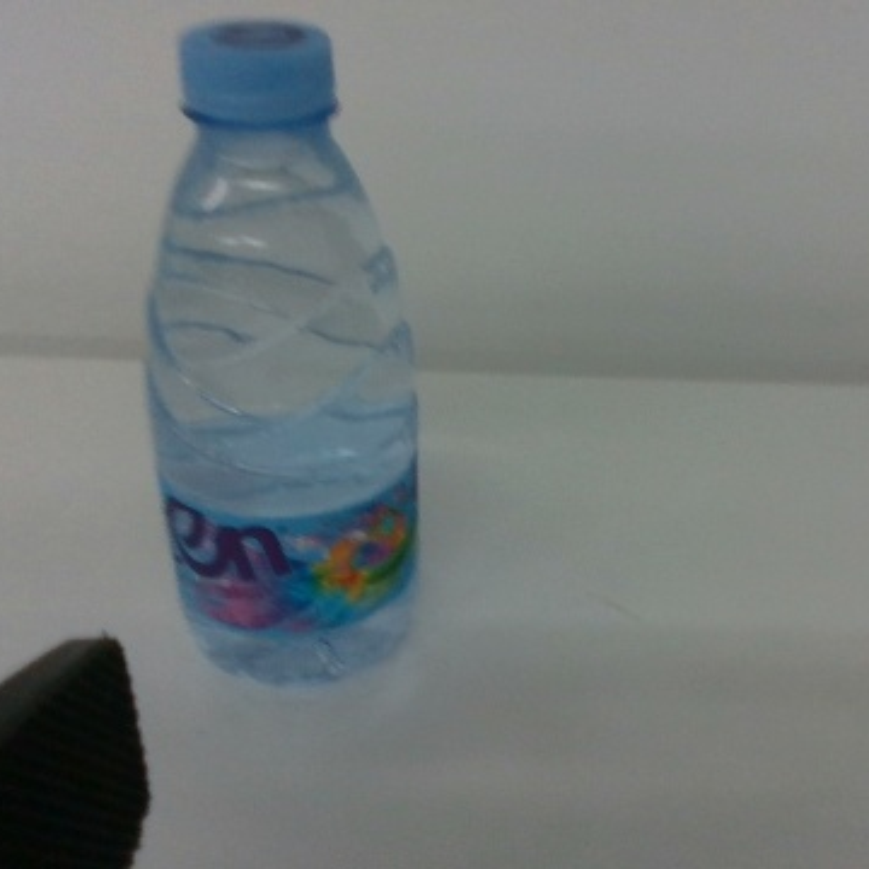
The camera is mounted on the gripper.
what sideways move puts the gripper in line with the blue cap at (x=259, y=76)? 59 mm left.
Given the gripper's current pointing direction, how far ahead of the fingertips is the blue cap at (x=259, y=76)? Approx. 128 mm.
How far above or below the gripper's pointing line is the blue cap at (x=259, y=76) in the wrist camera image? 64 mm up.
